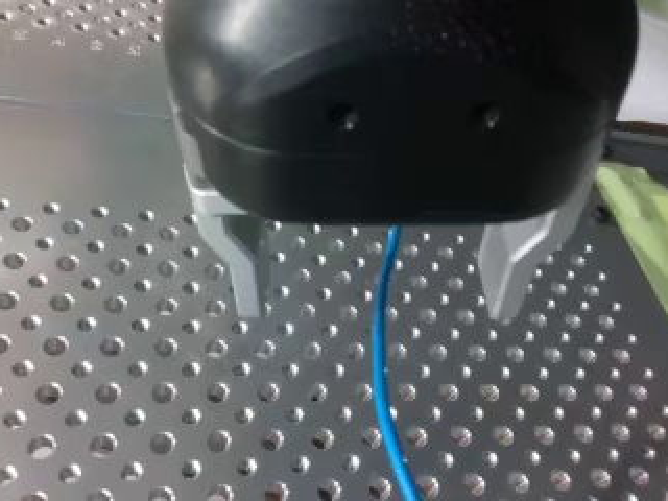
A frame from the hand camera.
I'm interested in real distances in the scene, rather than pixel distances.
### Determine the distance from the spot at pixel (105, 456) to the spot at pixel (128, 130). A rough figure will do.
17 cm

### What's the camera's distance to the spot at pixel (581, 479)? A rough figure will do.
26 cm

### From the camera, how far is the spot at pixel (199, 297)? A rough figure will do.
27 cm

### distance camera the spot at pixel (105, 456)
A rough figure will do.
22 cm

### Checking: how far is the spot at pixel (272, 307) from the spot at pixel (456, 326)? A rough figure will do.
9 cm

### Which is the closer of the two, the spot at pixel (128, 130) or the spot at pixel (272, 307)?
the spot at pixel (272, 307)

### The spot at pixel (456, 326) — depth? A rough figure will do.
30 cm

